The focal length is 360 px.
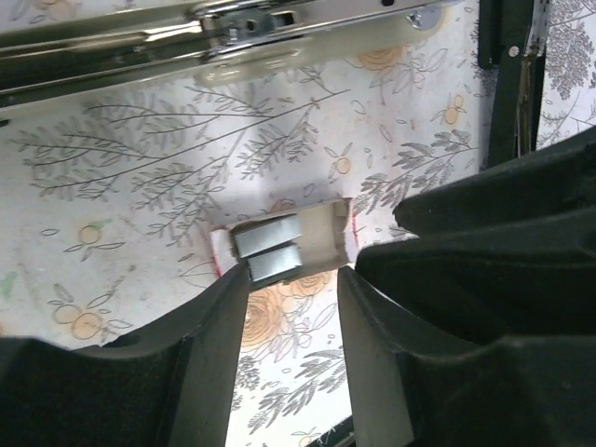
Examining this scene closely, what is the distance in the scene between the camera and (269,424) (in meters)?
0.219

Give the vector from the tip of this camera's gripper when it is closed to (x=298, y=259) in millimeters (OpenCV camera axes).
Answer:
(3, -2, 51)

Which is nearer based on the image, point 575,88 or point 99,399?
point 99,399

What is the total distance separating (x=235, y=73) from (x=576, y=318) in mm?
159

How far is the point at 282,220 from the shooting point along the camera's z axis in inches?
7.52

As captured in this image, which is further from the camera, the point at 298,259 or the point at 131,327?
the point at 298,259

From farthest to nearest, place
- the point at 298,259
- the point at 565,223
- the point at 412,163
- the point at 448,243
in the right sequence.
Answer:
the point at 412,163 → the point at 298,259 → the point at 448,243 → the point at 565,223

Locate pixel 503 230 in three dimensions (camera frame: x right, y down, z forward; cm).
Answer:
(5.4, 0.1, 9.6)

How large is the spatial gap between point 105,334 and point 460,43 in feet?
0.860

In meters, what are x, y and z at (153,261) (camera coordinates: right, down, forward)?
(-0.069, 0.015, 0.169)

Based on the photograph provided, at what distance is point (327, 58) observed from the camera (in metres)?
0.189

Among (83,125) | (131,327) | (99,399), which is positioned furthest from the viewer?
(131,327)

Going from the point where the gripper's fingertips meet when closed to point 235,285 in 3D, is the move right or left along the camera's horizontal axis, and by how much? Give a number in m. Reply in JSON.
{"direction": "left", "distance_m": 0.018}

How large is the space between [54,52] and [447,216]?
6.00 inches

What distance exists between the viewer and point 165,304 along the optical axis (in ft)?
0.576

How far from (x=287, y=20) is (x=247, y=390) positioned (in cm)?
19.0

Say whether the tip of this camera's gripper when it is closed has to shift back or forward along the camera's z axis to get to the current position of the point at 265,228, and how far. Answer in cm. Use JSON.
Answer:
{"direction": "forward", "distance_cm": 3.7}

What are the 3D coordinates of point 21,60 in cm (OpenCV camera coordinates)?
(-9.0, -5.4, 11.6)

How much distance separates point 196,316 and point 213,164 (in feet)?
0.321

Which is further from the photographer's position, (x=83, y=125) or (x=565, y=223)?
(x=83, y=125)

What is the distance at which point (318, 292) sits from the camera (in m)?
0.216

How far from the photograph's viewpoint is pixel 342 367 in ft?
0.777

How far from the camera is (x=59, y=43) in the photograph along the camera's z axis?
120 millimetres

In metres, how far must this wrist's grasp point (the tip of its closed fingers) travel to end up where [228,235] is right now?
0.049

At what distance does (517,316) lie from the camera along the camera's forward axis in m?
0.098

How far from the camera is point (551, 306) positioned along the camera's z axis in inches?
3.52

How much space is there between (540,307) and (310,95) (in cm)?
14.4
